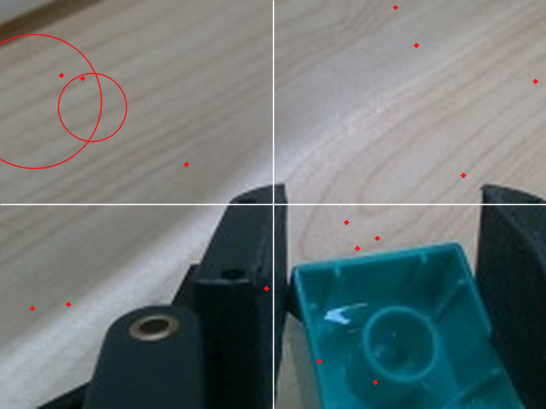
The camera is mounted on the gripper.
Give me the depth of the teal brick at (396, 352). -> 9 cm
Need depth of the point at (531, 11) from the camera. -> 20 cm
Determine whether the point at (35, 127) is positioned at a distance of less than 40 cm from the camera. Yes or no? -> yes
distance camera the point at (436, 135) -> 17 cm
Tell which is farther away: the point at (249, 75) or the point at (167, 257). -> the point at (249, 75)
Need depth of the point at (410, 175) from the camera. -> 16 cm
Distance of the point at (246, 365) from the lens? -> 8 cm
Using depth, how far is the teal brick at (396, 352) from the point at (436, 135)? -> 9 cm
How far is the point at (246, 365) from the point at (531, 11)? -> 18 cm
